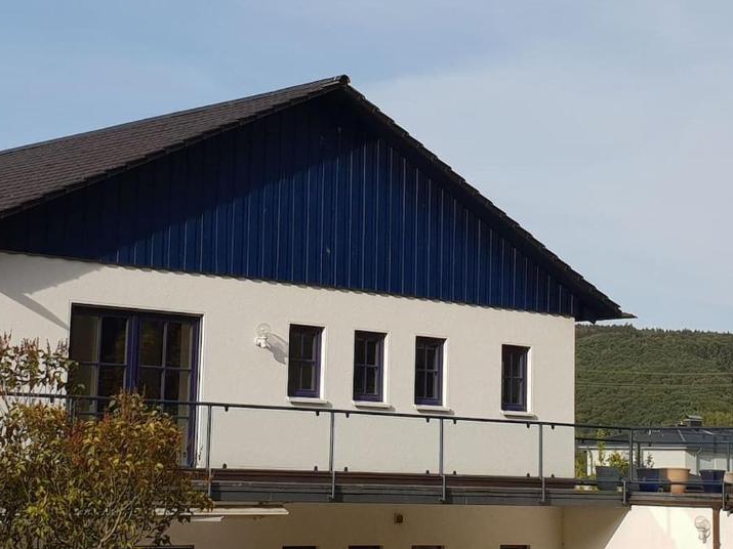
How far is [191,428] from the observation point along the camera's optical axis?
20174mm

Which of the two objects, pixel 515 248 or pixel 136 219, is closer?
pixel 136 219

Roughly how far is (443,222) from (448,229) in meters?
0.15

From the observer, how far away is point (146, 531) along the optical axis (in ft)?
38.6

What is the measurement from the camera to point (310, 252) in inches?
896

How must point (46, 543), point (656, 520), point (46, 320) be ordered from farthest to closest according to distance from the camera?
point (656, 520) → point (46, 320) → point (46, 543)

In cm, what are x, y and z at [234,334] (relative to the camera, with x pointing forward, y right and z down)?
(2165, -187, 85)

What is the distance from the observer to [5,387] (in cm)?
1252

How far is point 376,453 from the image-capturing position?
21958 mm

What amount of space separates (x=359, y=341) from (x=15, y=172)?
572 centimetres

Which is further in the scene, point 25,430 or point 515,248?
point 515,248

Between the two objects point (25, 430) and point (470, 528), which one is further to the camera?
point (470, 528)

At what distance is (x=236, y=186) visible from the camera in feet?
72.1

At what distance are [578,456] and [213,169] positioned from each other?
8.43 meters

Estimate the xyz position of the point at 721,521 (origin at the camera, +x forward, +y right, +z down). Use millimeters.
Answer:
(23228, 5384, 3756)

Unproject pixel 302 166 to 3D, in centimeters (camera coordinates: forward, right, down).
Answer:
(2287, -95, -162)

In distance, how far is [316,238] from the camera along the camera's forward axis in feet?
75.1

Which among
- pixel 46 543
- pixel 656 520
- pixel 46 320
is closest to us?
pixel 46 543

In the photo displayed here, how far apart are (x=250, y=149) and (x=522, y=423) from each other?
6089mm

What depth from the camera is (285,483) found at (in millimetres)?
20290

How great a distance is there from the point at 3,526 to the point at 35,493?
36cm

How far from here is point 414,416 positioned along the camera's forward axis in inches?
880

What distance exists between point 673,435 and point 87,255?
35.4 ft
